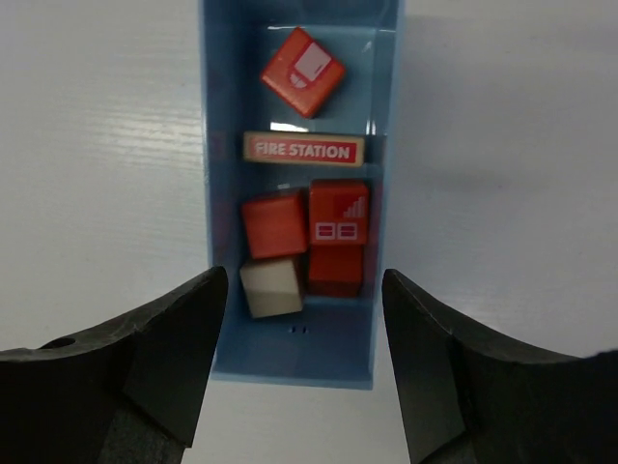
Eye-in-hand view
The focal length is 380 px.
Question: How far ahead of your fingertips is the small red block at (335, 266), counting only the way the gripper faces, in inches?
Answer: around 1.5 inches

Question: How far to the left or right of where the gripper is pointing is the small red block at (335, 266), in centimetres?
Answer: right: 1.5 centimetres

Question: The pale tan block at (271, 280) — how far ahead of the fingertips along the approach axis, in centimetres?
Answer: around 3.0 centimetres

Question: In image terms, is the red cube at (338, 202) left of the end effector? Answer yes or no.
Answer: no

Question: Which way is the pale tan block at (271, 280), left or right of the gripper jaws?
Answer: left

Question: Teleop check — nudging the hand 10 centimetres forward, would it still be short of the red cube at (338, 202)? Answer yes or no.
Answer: no

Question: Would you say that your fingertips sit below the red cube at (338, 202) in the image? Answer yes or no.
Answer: yes

